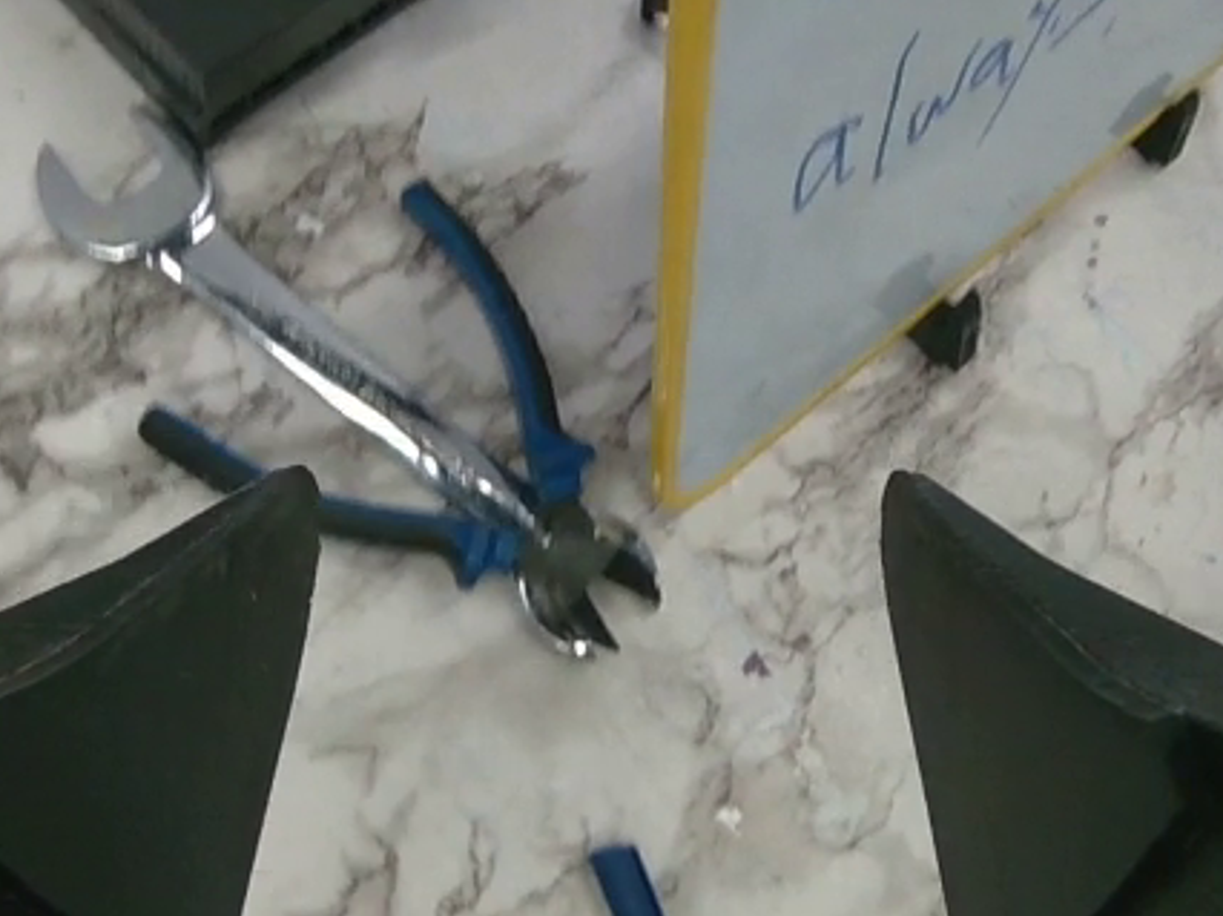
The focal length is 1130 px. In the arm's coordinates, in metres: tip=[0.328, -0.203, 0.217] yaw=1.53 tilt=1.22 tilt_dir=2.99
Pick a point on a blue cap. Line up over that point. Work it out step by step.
Blue cap: at (618, 865)
Where the gripper would land: (435, 633)
Gap right in the picture ~ 0.055 m
Gap up in the picture ~ -0.063 m
Picture right, in the arm's axes = (cos(yaw), sin(yaw)) = (cos(1.53), sin(1.53)) = (0.041, 0.999)
Picture up, in the arm's axes = (-sin(yaw), cos(yaw)) = (-0.999, 0.041)
Move = gap right * picture right + gap up * picture up = 0.055 * (0.041, 0.999) + (-0.063) * (-0.999, 0.041) = (0.065, 0.052) m
Goal = tip + move = (0.328, -0.203) + (0.065, 0.052) = (0.393, -0.151) m
Length of the move = sqrt(0.065**2 + 0.052**2) = 0.083 m
Already lined up (within 0.02 m)? 0.083 >= 0.02, so no
